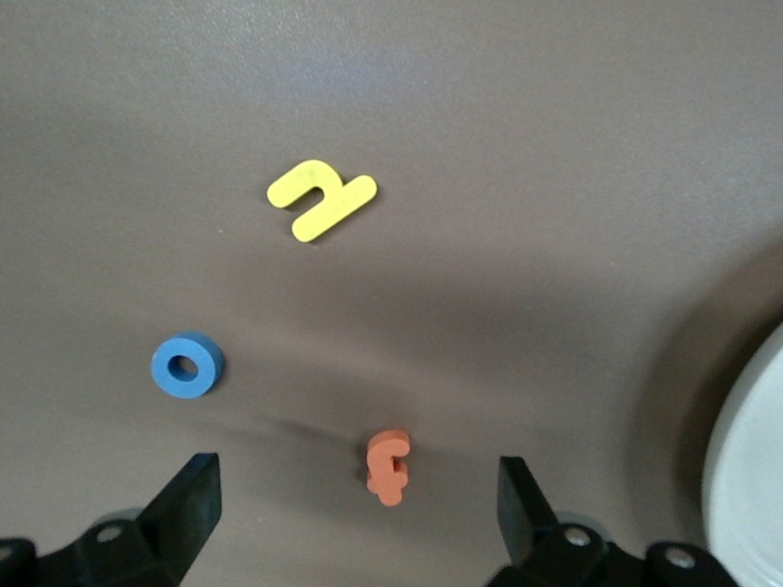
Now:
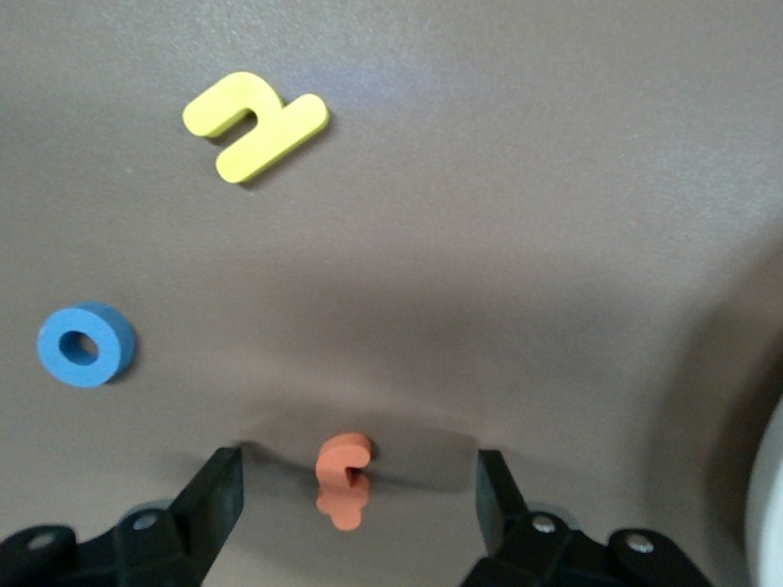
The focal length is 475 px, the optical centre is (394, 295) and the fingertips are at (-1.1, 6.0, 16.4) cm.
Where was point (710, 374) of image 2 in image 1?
[683, 362]
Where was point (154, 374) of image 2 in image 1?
[239, 387]
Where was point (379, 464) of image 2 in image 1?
[417, 450]
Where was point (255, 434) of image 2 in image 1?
[317, 430]
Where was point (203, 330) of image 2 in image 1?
[277, 351]
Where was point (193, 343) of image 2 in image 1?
[269, 361]
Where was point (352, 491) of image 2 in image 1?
[395, 475]
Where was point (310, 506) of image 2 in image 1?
[360, 487]
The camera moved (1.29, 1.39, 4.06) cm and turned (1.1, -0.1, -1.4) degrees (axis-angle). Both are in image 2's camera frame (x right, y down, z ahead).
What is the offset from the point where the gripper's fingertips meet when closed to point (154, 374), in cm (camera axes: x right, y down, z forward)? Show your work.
Match in image 1: (239, 387)
Lens distortion: small
With the camera's turn undone = (239, 387) rotated by (-1.1, 0.1, 1.4) degrees = (237, 393)
Parallax in x = 237 - 154 = 83 px
Pixels from centre = 237 - 394 = -157 px
Depth = (focal length × move right - pixels from centre × move ahead) / parallax = (475 × 1.29 - (-157) × 4.06) / 83 = (612.75 - (-637.42)) / 83 = 1250.17 / 83 = 15.1 cm
Right of the camera = (x - centre x) × depth / focal length = (154 - 394) × 15.1 / 475 = -7.6 cm
Down from the camera = (y - centre y) × depth / focal length = (374 - 295) × 15.1 / 475 = 2.5 cm
Offset = (right, down, depth) - fingertips = (-7.6, 2.5, 15.1) - (-1.1, 6.0, 16.4) = (-6.5, -3.5, -1.3) cm
Would the fingertips close on that exact spot? no
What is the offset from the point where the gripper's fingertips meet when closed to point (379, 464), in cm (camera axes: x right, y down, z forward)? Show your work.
Match in image 1: (417, 450)
Lens distortion: small
With the camera's turn undone = (417, 450) rotated by (-1.1, 0.1, 1.4) degrees = (414, 461)
Parallax in x = 414 - 379 = 35 px
Pixels from centre = 414 - 394 = 20 px
Depth = (focal length × move right - pixels from centre × move ahead) / parallax = (475 × 1.29 - 20 × 4.06) / 35 = (612.75 - 81.2) / 35 = 531.55 / 35 = 15.2 cm
Right of the camera = (x - centre x) × depth / focal length = (379 - 394) × 15.2 / 475 = -0.5 cm
Down from the camera = (y - centre y) × depth / focal length = (464 - 295) × 15.2 / 475 = 5.4 cm
Offset = (right, down, depth) - fingertips = (-0.5, 5.4, 15.2) - (-1.1, 6.0, 16.4) = (0.6, -0.6, -1.2) cm
Would the fingertips close on that exact spot? yes
